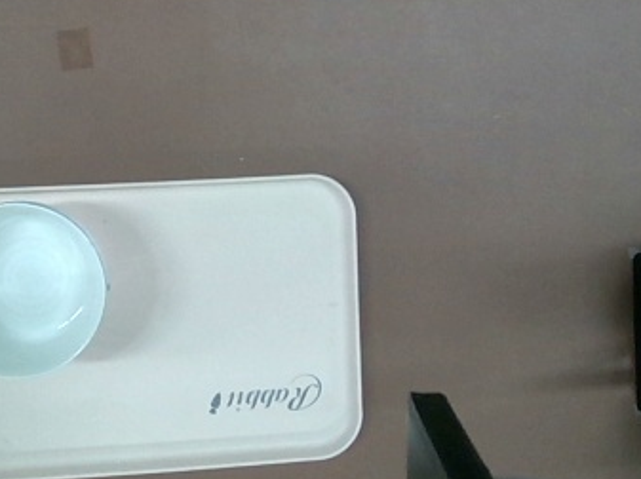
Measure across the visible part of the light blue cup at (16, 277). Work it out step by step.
True size: about 11.8 cm
Opposite edges: (16, 204), (16, 375)
Apparent size = 375 - 204 = 171 px
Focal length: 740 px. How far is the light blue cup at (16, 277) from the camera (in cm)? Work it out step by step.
Depth = focal length * true size / apparent size = 740 * 11.8 / 171 = 51.1 cm
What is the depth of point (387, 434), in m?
0.575
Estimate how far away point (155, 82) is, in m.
0.555
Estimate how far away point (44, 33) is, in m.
0.549
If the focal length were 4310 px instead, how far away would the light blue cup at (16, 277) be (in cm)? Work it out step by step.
Depth = focal length * true size / apparent size = 4310 * 11.8 / 171 = 297.4 cm
